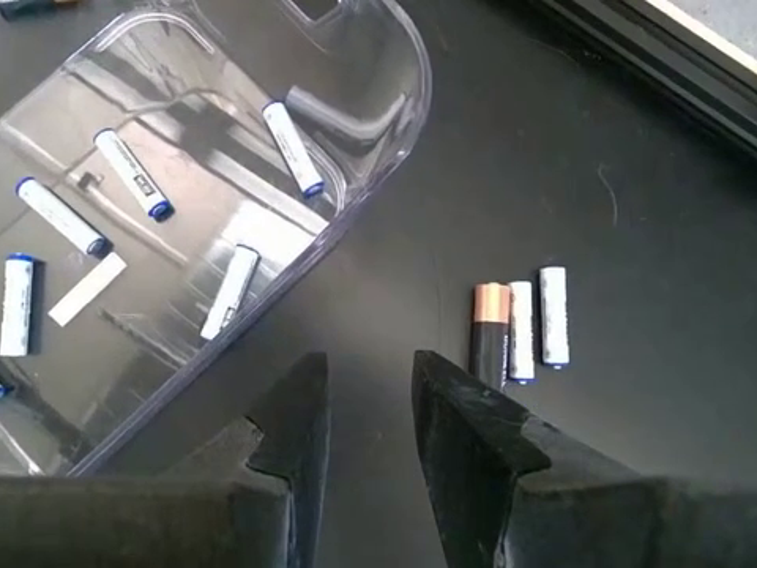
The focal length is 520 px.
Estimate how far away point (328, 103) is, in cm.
23.7
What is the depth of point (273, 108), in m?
0.23
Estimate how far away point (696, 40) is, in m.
0.22
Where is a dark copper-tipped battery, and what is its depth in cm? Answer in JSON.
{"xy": [492, 294], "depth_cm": 21.3}
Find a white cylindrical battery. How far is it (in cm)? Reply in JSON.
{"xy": [111, 144], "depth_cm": 22.6}
